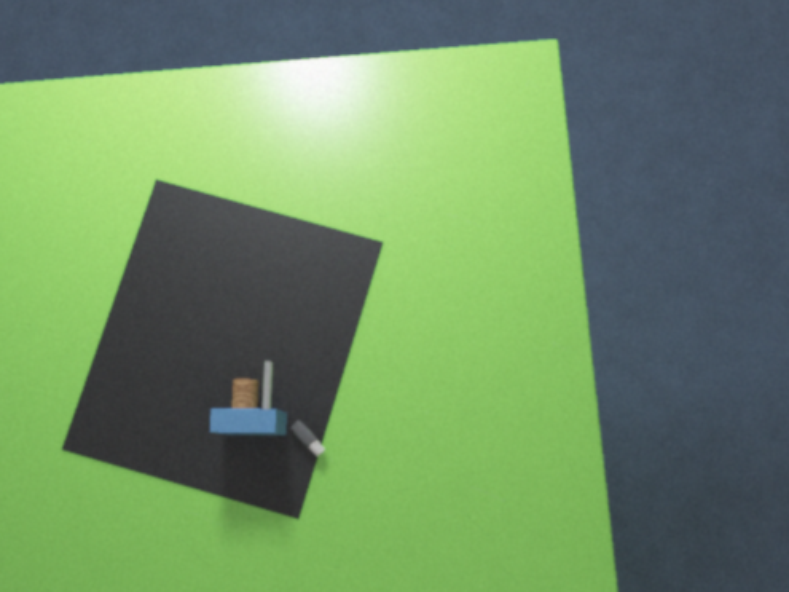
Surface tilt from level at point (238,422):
0°
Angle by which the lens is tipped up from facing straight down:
14°
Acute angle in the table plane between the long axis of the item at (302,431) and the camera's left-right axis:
47°
